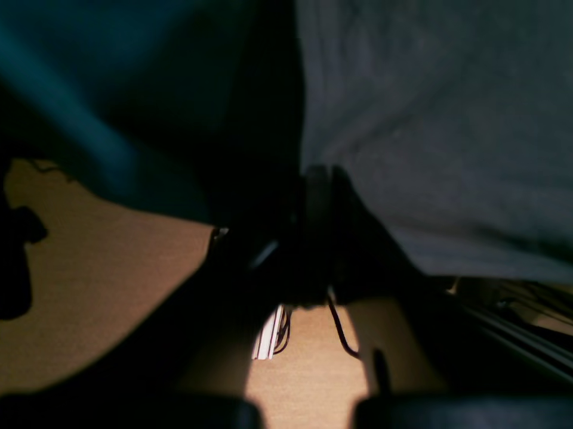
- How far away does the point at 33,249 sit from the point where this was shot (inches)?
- Depth: 30.4 in.
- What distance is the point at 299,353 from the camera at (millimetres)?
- It's 990 mm away.
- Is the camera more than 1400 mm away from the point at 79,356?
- No.
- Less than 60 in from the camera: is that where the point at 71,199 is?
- Yes.
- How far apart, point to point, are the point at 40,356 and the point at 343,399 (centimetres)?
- I get 85.0 cm.
